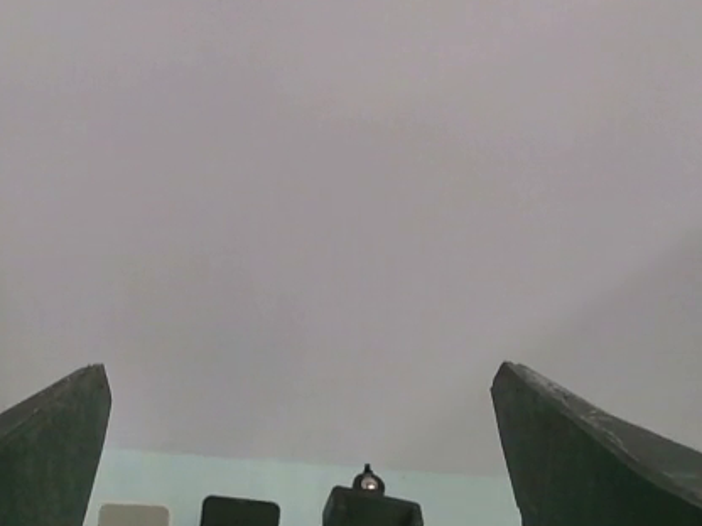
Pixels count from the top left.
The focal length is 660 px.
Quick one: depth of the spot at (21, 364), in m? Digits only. 0.685
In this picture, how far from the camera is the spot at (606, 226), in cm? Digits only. 67.1
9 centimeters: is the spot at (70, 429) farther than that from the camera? Yes
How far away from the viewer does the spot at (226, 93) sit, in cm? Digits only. 57.7
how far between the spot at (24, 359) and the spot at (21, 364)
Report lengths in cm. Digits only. 0.8
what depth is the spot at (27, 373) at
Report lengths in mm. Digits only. 691
